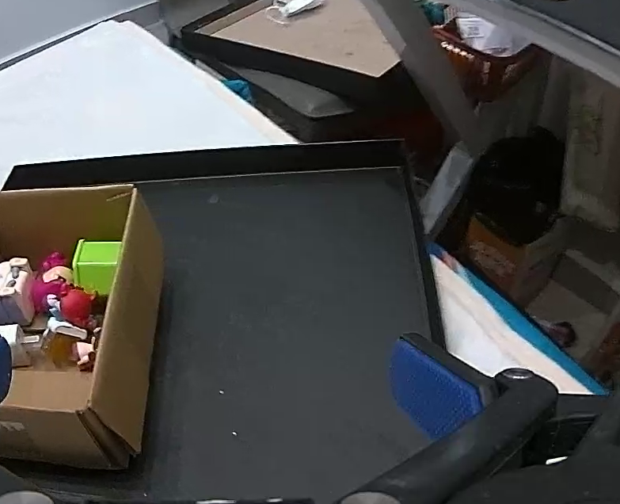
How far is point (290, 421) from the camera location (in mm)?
427

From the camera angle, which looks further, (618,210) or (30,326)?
(618,210)

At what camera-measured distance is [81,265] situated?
44.6 cm

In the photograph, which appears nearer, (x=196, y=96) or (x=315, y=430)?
(x=315, y=430)

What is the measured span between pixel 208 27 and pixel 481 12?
1.859ft

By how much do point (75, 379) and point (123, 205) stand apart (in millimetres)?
145

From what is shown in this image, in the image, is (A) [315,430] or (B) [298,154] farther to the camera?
(B) [298,154]

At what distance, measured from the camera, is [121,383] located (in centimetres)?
36.8

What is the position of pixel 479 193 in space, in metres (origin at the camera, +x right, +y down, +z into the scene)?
(0.269, -0.086, 0.903)

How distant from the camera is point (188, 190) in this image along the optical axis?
0.59 meters

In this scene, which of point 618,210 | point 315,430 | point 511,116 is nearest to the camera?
point 315,430

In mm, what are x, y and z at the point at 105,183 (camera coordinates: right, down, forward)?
(-216, -72, 598)

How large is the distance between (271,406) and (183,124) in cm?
38.1

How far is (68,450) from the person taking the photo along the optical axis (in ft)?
1.16

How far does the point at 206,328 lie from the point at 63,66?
1.784ft

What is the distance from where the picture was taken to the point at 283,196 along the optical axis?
22.83 inches

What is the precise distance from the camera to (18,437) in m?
0.34

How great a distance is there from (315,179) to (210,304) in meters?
0.18

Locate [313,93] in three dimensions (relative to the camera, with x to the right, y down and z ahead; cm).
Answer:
(0.8, -20.4, 74.9)

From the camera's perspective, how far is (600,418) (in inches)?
3.22

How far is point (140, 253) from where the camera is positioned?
1.413ft

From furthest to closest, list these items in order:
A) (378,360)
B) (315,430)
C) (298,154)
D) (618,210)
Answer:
(618,210) → (298,154) → (378,360) → (315,430)

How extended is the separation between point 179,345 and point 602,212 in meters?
0.58
